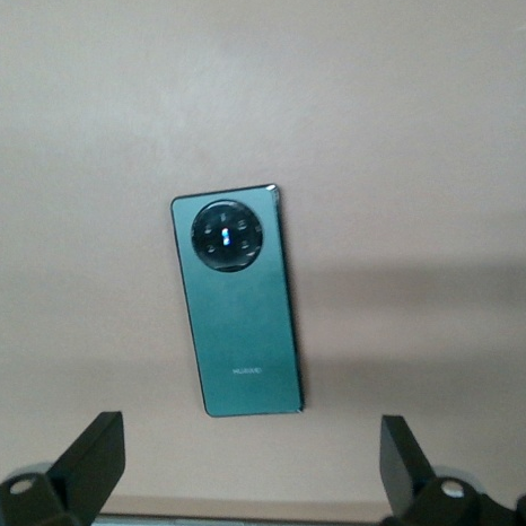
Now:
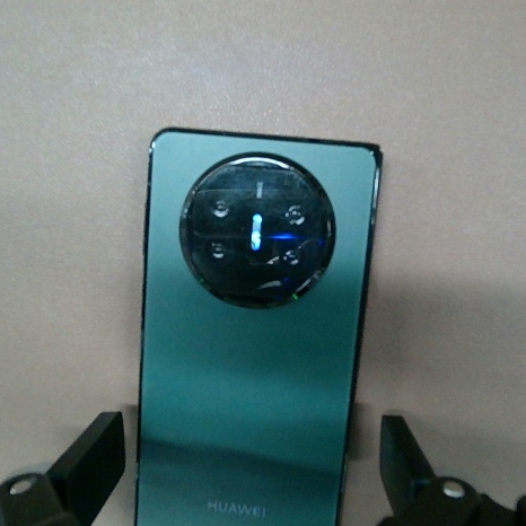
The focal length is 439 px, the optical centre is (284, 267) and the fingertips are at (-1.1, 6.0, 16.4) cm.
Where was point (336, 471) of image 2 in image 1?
[292, 356]
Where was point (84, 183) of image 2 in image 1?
[143, 229]
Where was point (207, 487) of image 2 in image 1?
[230, 363]
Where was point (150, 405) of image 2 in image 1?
[196, 329]
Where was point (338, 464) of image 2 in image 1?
[291, 351]
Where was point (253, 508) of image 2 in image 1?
[255, 369]
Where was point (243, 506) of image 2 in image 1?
[250, 369]
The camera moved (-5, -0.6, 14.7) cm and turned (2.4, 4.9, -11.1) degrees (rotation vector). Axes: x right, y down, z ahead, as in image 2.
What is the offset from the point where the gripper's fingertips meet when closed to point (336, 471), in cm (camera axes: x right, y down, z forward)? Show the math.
Match in image 1: (292, 356)
Lens distortion: small
With the camera's turn undone = (292, 356) rotated by (-2.4, -4.9, 11.1) degrees = (235, 372)
Parallax in x = 235 − 336 = -101 px
Pixels from centre = 235 − 284 = -49 px
Depth = (focal length × move right − pixels from centre × move ahead) ÷ parallax = (439 × (-5) − (-49) × 14.7) ÷ (-101) = (-2195 − (-720.3)) ÷ (-101) = -1474.7 ÷ (-101) = 14.6 cm
Right of the camera = (x − centre x) × depth ÷ focal length = (336 − 284) × 14.6 ÷ 439 = 1.7 cm
Down from the camera = (y − centre y) × depth ÷ focal length = (471 − 267) × 14.6 ÷ 439 = 6.8 cm
From the fingertips = (right, down, depth) − fingertips = (1.7, 6.8, 14.6) − (-1.1, 6.0, 16.4) = (2.8, 0.8, -1.8) cm
Between the fingers? maybe
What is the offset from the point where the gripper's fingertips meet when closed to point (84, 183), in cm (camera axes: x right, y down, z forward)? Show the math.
Match in image 1: (143, 229)
Lens distortion: small
With the camera's turn undone = (143, 229) rotated by (-2.4, -4.9, 11.1) degrees = (110, 216)
Parallax in y = 216 − 183 = 33 px
Pixels from centre = 216 − 267 = -51 px
Depth = (focal length × move down − pixels from centre × move ahead) ÷ parallax = (439 × (-0.6) − (-51) × 14.7) ÷ 33 = (-263.4 − (-749.7)) ÷ 33 = 486.3 ÷ 33 = 14.7 cm
Right of the camera = (x − centre x) × depth ÷ focal length = (84 − 284) × 14.7 ÷ 439 = -6.7 cm
Down from the camera = (y − centre y) × depth ÷ focal length = (183 − 267) × 14.7 ÷ 439 = -2.8 cm
From the fingertips = (right, down, depth) − fingertips = (-6.7, -2.8, 14.7) − (-1.1, 6.0, 16.4) = (-5.6, -8.8, -1.7) cm
Between the fingers? no
